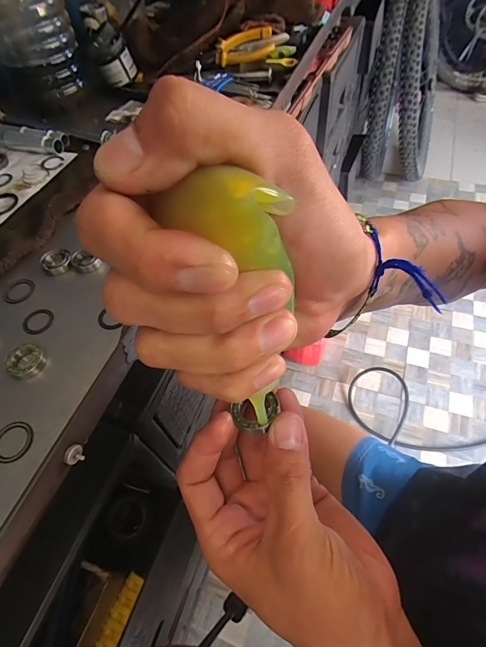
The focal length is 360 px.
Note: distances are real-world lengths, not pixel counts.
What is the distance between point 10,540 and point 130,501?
24.6 cm

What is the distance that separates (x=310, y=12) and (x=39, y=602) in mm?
778

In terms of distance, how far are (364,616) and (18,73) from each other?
650 mm

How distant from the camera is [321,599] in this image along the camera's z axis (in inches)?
6.48

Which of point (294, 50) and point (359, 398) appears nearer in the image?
point (294, 50)

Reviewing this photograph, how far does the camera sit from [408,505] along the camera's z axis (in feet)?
1.542

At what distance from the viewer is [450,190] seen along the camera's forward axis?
1766mm

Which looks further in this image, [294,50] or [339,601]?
[294,50]

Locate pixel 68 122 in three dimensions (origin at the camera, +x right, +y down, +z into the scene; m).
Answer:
(-0.246, -0.284, 0.503)

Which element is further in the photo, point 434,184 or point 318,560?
point 434,184

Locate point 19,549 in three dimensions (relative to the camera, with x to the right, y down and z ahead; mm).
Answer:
(-118, 119, 185)

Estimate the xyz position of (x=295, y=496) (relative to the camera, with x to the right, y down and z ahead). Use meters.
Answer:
(0.026, 0.085, 0.176)

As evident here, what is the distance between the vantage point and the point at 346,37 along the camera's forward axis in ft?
2.629

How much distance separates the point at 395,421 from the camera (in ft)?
3.610

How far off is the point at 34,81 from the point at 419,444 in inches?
47.15

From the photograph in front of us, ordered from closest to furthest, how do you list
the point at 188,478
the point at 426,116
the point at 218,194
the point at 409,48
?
1. the point at 218,194
2. the point at 188,478
3. the point at 409,48
4. the point at 426,116

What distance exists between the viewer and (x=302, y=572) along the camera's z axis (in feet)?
0.544

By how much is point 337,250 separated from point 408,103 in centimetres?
152.1

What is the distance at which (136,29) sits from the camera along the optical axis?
1.626ft

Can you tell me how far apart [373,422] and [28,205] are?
1.060 m

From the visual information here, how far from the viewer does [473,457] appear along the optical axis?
1.021m

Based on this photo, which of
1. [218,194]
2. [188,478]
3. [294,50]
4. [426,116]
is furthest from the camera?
[426,116]

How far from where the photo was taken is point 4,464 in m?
0.217
